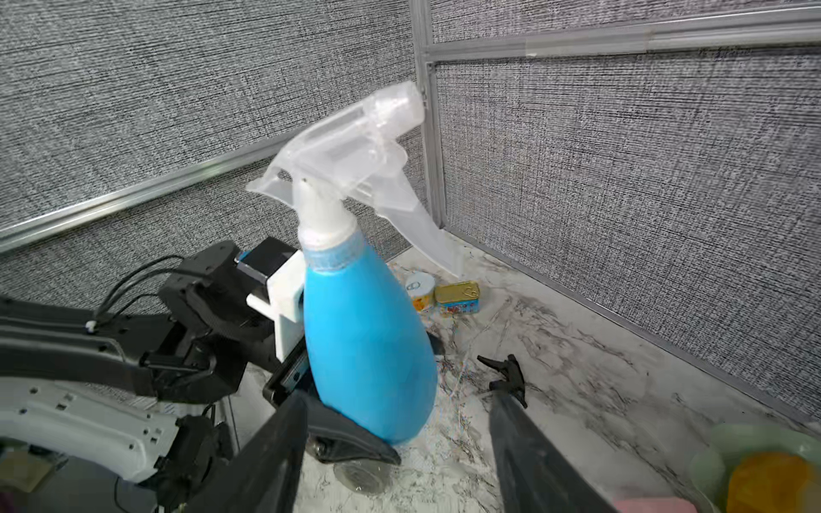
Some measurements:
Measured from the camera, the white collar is 0.139 meters away.
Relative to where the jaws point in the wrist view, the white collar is 0.037 meters up.
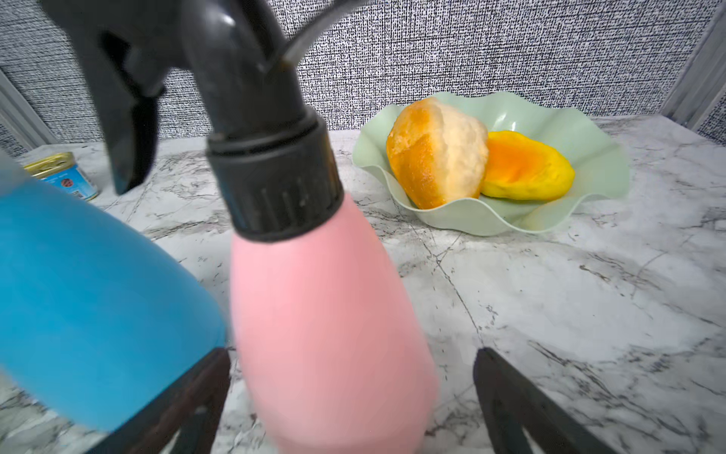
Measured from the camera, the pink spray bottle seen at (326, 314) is 0.074 meters away.
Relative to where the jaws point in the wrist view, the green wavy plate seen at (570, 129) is 0.052 meters up.
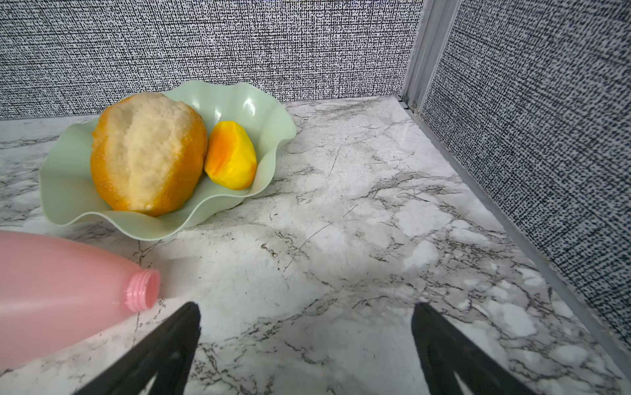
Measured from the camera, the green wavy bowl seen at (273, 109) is 0.261 meters away.
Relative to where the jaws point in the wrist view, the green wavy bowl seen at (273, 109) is 0.053 meters up.
